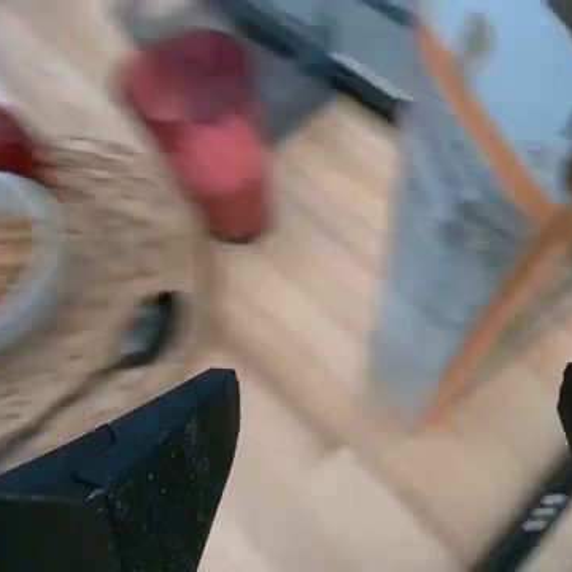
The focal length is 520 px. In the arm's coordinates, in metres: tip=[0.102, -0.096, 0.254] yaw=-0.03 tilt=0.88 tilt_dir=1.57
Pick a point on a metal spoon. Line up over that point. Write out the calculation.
Metal spoon: pixel (151, 328)
Going straight down, the gripper lands at: (385, 520)
Error right in the picture ≈ -0.173 m
Error up in the picture ≈ 0.129 m
Picture right, in the arm's axes = (cos(yaw), sin(yaw)) = (cos(-0.03), sin(-0.03)) = (1.000, -0.030)
Picture up, in the arm's axes = (-sin(yaw), cos(yaw)) = (0.030, 1.000)
Move = error right × picture right + error up × picture up = -0.173 × (1.000, -0.030) + 0.129 × (0.030, 1.000) = (-0.169, 0.134) m
New position = tip + move = (0.102, -0.096) + (-0.169, 0.134) = (-0.067, 0.038) m
Length of the move = √((-0.169)² + 0.134²) = 0.216 m
Already lined up (within 0.02 m)? 0.216 ≥ 0.02, so no
